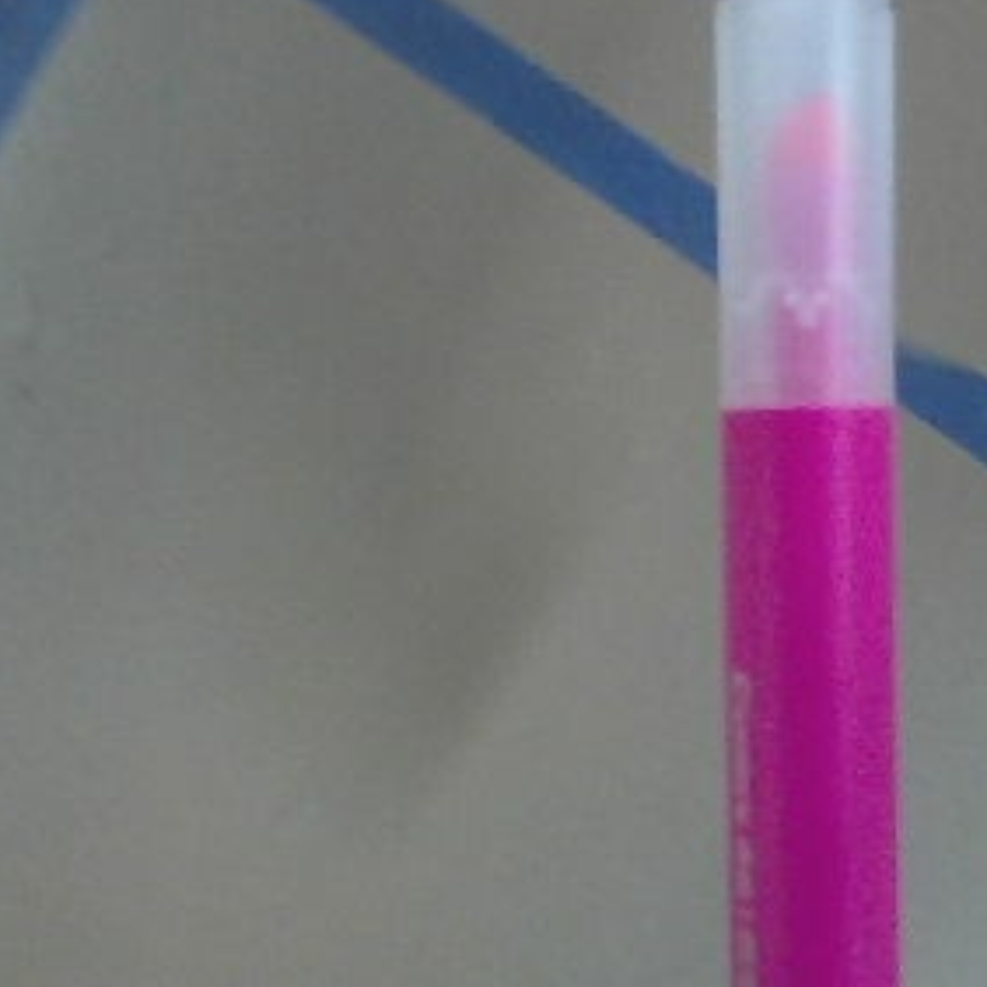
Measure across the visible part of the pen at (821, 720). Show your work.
Real size ≈ 1.4 cm
Edges: (730, 721), (895, 720)
Size in the image = √((895 − 730)² + (721 − 720)²) = 165 px
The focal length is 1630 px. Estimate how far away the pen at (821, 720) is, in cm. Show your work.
Depth = focal length × real size / size in the image = 1630 × 1.4 / 165 = 13.8 cm
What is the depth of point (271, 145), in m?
0.21
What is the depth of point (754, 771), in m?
0.14
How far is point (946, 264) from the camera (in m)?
0.23
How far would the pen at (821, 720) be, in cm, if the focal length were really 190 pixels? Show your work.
Depth = focal length × real size / size in the image = 190 × 1.4 / 165 = 1.6 cm
